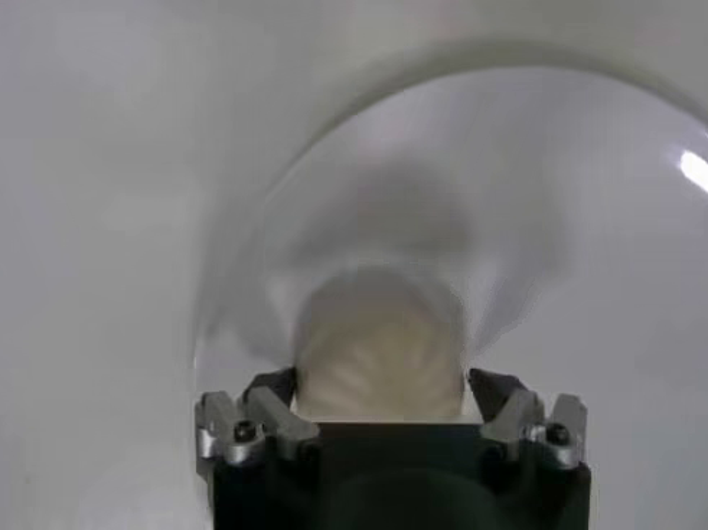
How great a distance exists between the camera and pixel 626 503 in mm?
243

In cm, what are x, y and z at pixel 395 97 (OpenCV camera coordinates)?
(1.8, -7.4, 20.7)

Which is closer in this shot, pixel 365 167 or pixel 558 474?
pixel 558 474

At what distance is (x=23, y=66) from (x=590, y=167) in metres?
0.28

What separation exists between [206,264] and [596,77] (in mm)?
204

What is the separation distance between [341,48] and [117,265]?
0.15m

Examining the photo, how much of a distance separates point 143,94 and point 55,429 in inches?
6.72

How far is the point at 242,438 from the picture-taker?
145 millimetres

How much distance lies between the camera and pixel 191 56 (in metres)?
0.23

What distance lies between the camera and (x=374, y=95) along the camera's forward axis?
234 mm

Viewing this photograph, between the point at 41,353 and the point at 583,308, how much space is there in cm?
27.2

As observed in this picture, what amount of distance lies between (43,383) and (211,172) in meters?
0.13

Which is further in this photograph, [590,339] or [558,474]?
[590,339]

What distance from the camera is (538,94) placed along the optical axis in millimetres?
215

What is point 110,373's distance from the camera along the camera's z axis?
23.4 cm

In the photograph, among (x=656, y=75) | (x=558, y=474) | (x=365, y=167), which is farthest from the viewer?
(x=656, y=75)

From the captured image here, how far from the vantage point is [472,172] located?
0.22 m

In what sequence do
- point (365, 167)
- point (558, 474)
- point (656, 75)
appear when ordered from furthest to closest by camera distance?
point (656, 75) → point (365, 167) → point (558, 474)

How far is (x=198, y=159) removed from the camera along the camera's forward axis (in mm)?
232

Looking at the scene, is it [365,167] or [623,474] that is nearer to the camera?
[365,167]

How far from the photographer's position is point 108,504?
0.24 m

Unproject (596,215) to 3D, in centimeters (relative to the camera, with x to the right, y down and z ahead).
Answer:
(12.1, -2.5, 23.2)

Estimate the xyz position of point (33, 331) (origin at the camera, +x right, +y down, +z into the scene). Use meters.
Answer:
(-0.157, 0.033, 0.232)
